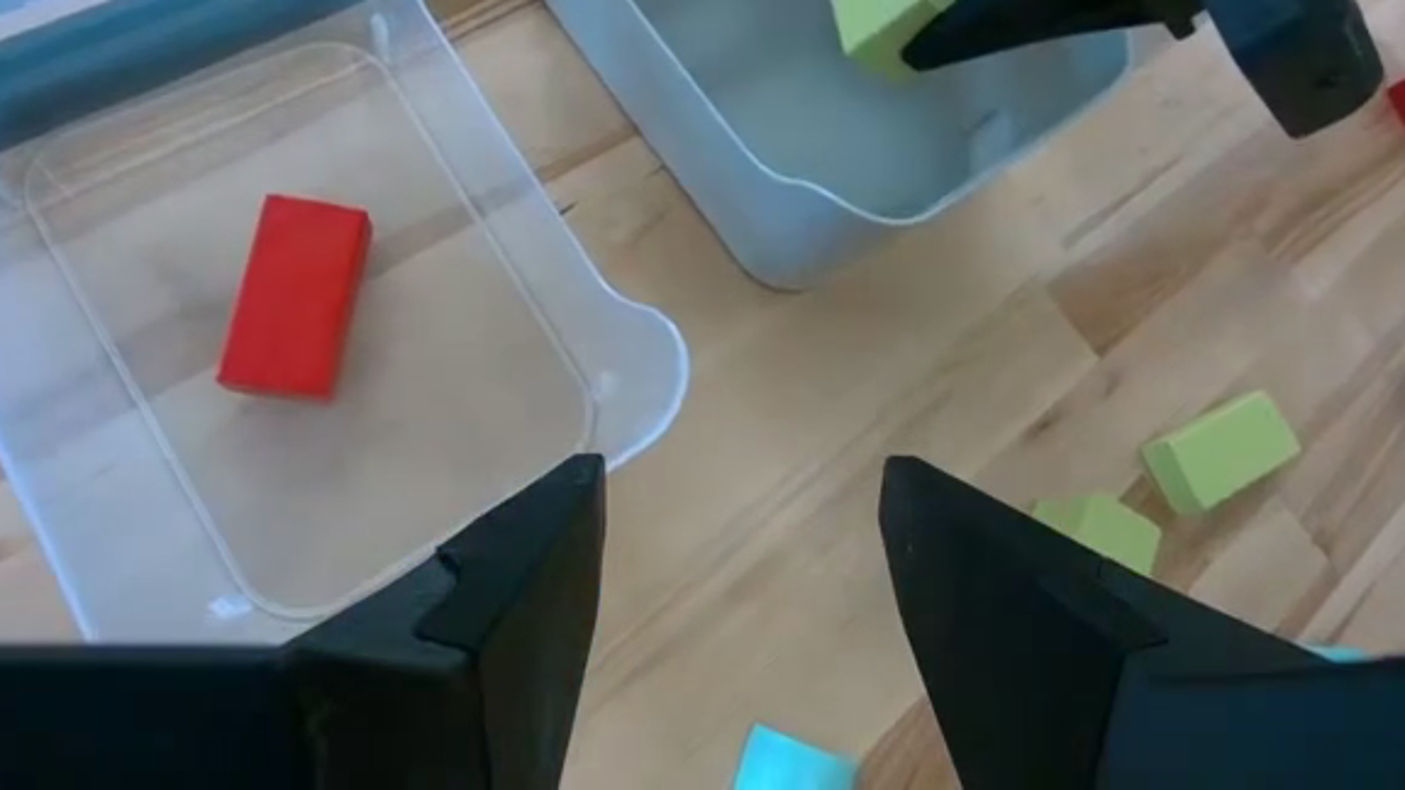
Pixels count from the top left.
Q: Hey, how wide's the red block near <281, 354>?
A. 8 mm
B. 16 mm
C. 33 mm
D. 4 mm
A: C.
Q: From the camera, how far is the red block near <281, 354>?
A. 477 mm
B. 336 mm
C. 236 mm
A: C.
Q: How long is the red block near <281, 354>, measured along its longest visible side?
A. 61 mm
B. 16 mm
C. 31 mm
A: A.
